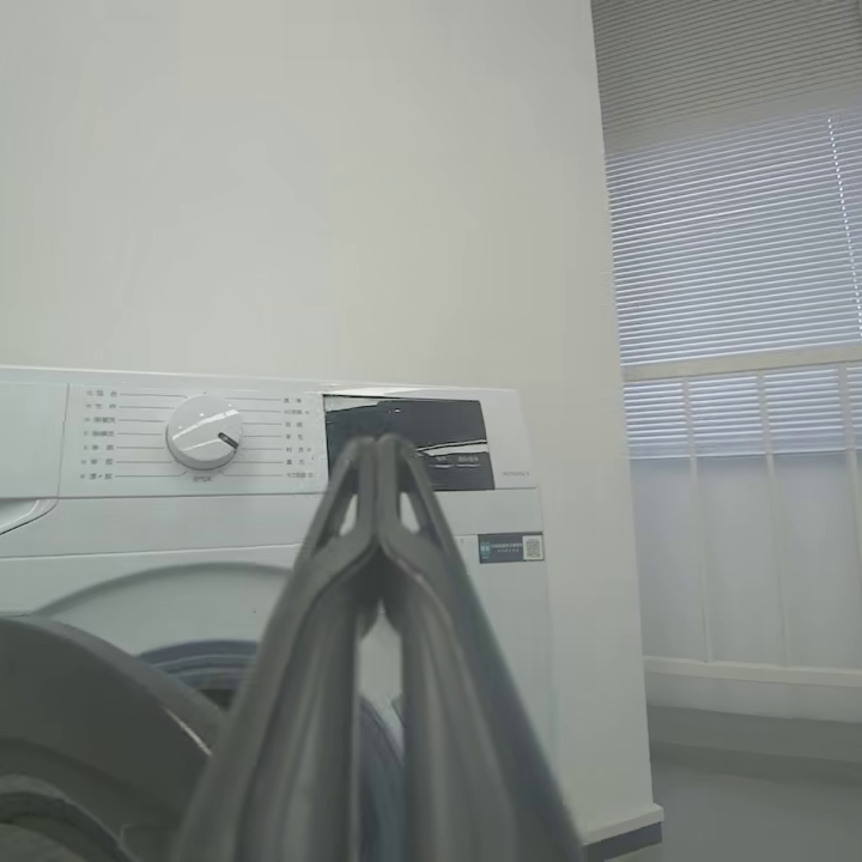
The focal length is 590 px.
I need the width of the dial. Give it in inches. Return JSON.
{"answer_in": 2.2}

